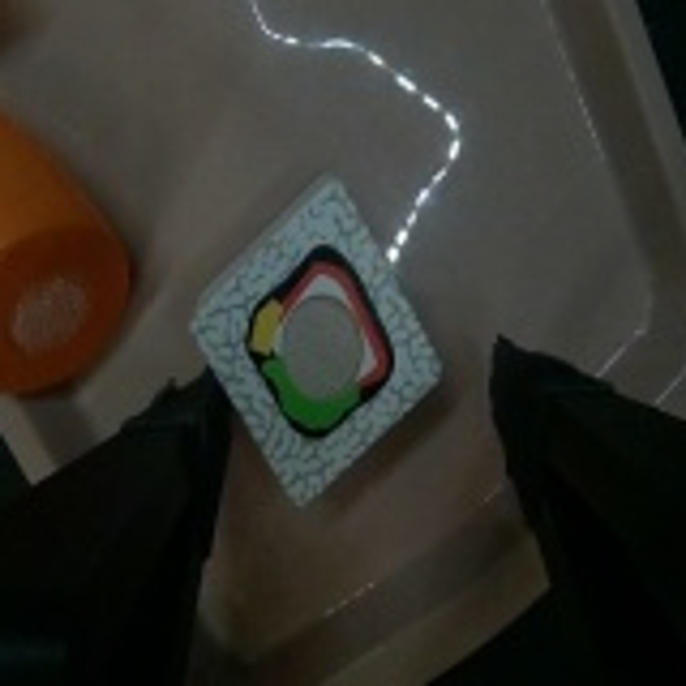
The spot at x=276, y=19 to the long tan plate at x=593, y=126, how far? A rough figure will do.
Between the spot at x=276, y=19 and the long tan plate at x=593, y=126, the distance is 0.08 m.
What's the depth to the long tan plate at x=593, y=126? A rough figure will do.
The camera is separated from the long tan plate at x=593, y=126 by 0.16 m.
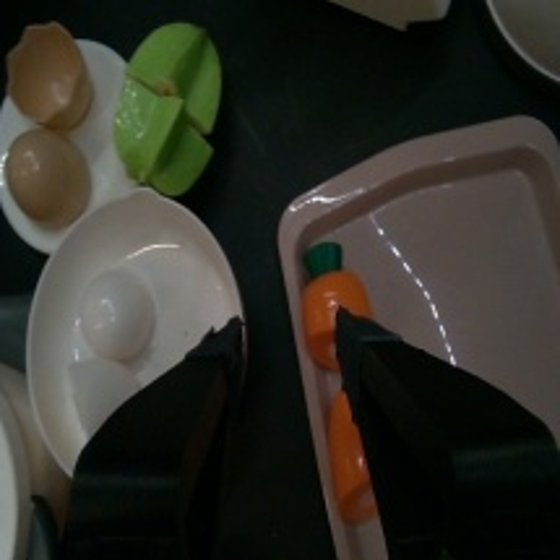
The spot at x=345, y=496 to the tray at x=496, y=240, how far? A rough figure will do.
Between the spot at x=345, y=496 and the tray at x=496, y=240, the distance is 0.14 m.
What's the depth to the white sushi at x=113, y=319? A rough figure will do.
The camera is separated from the white sushi at x=113, y=319 by 0.23 m.
